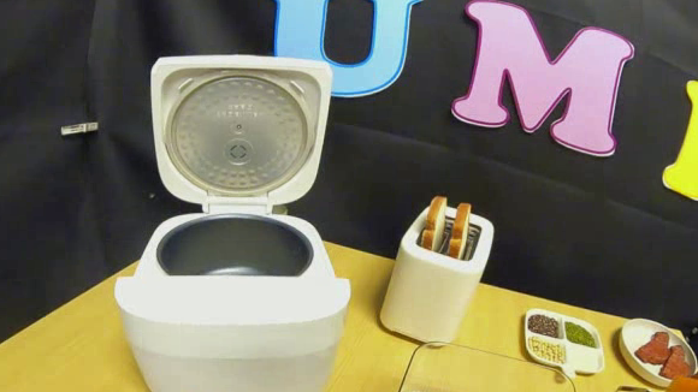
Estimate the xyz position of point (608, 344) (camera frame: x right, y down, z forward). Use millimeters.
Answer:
(521, 300, 573)

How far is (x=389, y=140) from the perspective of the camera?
0.788 metres

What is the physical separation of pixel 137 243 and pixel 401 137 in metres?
0.779

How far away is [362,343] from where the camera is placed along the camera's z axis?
0.540 metres

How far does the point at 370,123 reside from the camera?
0.788m

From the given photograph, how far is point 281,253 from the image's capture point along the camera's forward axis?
1.736ft

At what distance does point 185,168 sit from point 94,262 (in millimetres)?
696

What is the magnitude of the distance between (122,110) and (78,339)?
2.269 feet

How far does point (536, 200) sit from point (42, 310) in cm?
128.8

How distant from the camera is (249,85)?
1.600 ft

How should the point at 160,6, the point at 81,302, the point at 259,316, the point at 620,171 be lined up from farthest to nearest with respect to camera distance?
the point at 160,6, the point at 620,171, the point at 81,302, the point at 259,316

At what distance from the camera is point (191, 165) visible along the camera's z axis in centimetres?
53.5

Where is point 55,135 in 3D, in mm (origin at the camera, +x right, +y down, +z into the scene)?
(-730, -204, 764)

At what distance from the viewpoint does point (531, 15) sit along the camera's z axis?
624mm

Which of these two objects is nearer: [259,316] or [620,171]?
[259,316]

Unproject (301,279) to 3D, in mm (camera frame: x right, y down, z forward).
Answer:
(-44, 88, 349)

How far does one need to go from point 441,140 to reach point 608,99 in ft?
1.248

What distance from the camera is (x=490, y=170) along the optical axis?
2.464ft

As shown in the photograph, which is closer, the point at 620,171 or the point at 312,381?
the point at 312,381

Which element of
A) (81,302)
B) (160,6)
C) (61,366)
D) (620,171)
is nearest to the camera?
(61,366)

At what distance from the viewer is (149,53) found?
824 mm

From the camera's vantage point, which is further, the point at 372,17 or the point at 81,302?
the point at 372,17

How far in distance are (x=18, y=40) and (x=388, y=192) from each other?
976 millimetres
